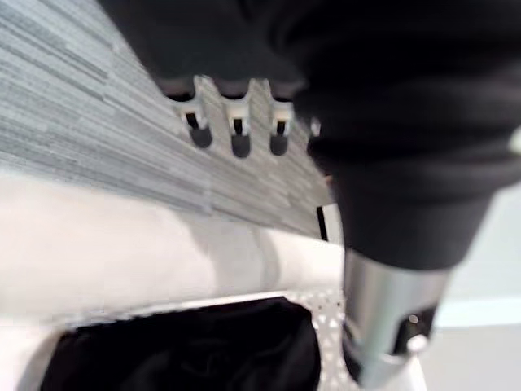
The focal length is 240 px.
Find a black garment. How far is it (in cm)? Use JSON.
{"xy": [109, 358], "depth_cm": 7.9}
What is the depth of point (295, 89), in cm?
10.8
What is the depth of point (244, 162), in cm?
107.5
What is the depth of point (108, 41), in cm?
71.1
